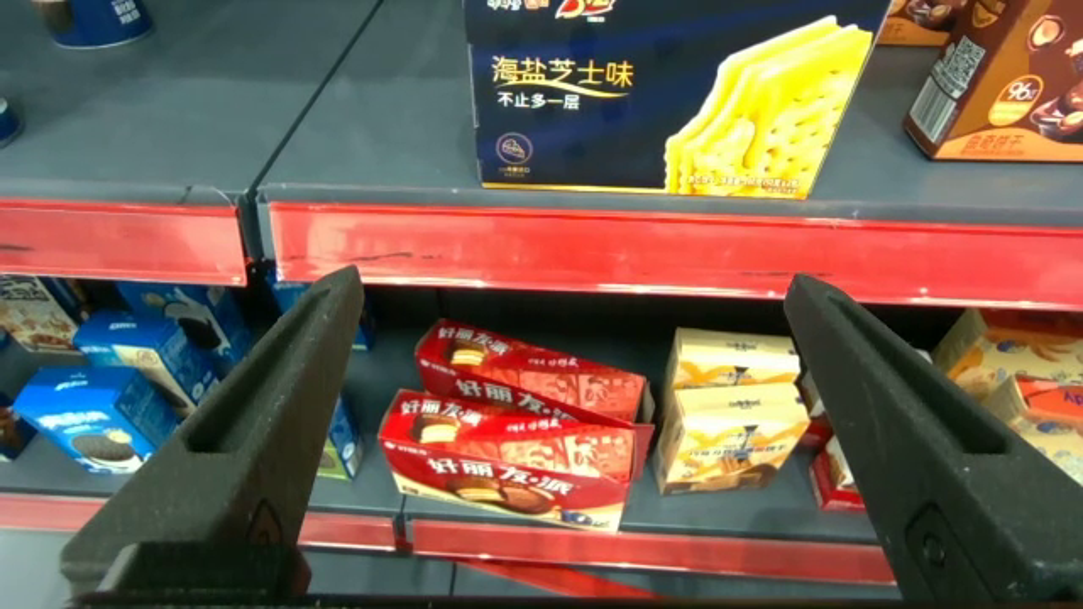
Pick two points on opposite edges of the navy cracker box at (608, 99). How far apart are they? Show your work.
True span ~ 15.9 cm
Edges: (474, 99), (848, 99)
Span in the image = 848 - 474 = 374 px
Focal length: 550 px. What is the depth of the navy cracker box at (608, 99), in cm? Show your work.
Depth = focal length * true span / span in the image = 550 * 15.9 / 374 = 23.4 cm
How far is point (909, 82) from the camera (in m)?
0.35
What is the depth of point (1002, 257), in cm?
26.7
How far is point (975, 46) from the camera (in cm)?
25.6
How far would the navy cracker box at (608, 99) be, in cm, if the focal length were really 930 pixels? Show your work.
Depth = focal length * true span / span in the image = 930 * 15.9 / 374 = 39.5 cm
